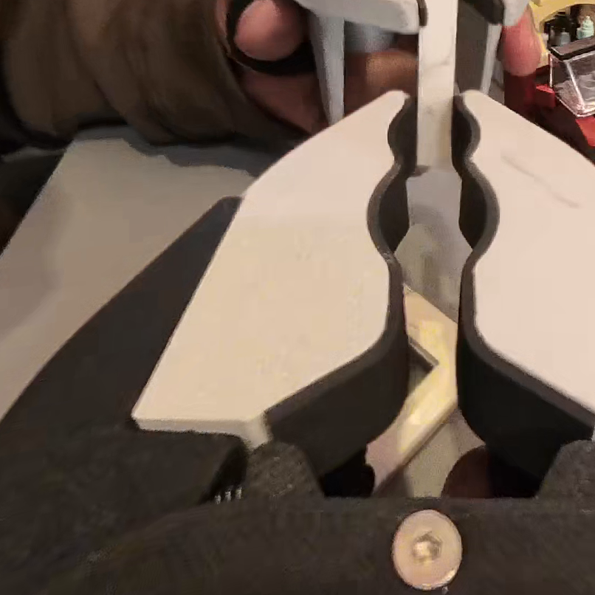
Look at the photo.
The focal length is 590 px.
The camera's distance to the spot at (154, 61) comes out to 29.6 cm.
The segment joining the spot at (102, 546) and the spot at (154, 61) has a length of 27.3 cm.
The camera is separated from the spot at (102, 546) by 6.7 cm.
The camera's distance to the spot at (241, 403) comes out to 7.4 cm.
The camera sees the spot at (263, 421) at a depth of 7.2 cm.
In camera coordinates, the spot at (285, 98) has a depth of 23.9 cm.
